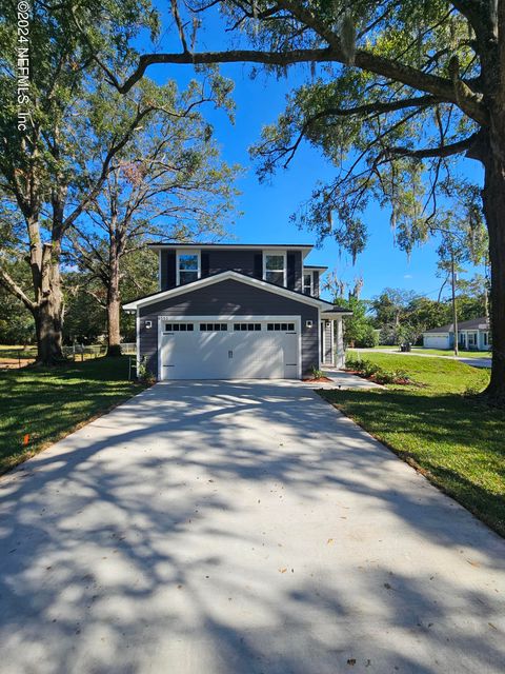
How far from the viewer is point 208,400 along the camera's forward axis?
823 cm

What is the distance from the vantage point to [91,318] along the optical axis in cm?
3956

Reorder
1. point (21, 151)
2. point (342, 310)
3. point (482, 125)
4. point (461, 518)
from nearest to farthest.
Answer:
point (461, 518)
point (482, 125)
point (21, 151)
point (342, 310)

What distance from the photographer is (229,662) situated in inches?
67.7

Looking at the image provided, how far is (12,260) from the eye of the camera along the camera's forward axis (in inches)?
850

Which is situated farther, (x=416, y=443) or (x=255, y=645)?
(x=416, y=443)

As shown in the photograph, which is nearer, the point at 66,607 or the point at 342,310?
the point at 66,607

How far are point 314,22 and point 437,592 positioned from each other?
7.81 m

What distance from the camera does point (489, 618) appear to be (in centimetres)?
197

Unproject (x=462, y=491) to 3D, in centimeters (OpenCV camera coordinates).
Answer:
(215, 158, 346)

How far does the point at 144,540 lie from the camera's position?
8.89 feet

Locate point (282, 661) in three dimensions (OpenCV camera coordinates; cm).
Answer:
(15, 166, 173)

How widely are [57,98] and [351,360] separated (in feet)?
52.7

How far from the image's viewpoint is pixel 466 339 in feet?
132

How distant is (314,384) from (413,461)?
6.78 m

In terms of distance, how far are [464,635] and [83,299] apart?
40.3 metres

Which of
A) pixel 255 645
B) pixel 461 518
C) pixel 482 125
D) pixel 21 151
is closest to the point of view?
pixel 255 645

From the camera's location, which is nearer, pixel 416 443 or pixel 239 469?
pixel 239 469

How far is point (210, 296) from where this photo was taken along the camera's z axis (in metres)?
12.5

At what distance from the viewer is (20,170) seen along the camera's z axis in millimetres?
10500

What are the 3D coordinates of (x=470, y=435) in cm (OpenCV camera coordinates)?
(347, 157, 538)

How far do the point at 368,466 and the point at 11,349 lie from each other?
140ft

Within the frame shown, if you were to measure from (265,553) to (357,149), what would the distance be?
11703mm
